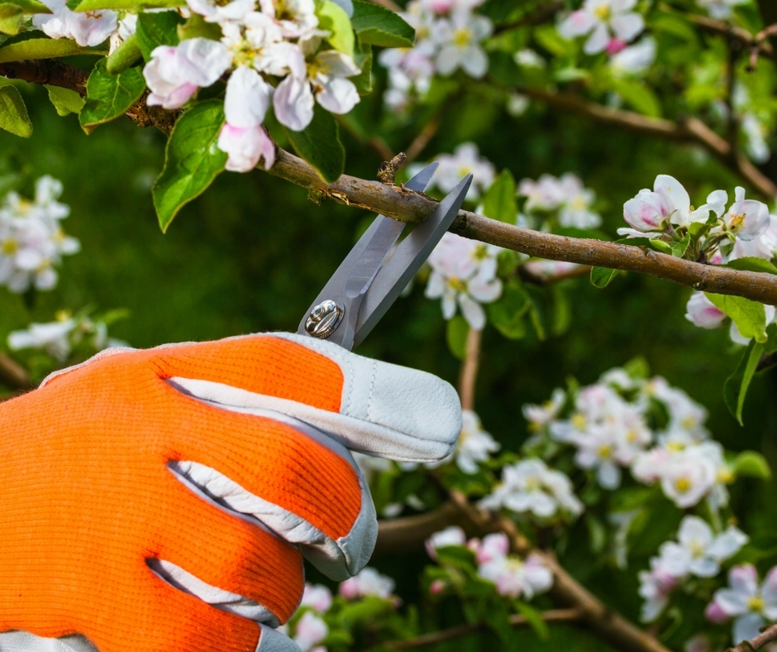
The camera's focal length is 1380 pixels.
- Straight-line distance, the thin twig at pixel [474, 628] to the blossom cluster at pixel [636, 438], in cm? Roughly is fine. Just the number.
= 12
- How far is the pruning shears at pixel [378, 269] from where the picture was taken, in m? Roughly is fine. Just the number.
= 0.40
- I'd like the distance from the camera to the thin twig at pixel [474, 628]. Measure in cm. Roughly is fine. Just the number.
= 63
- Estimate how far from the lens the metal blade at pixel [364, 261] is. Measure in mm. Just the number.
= 407
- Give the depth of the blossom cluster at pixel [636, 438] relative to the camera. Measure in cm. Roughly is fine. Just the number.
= 67
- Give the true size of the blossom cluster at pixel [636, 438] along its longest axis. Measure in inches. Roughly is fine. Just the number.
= 4
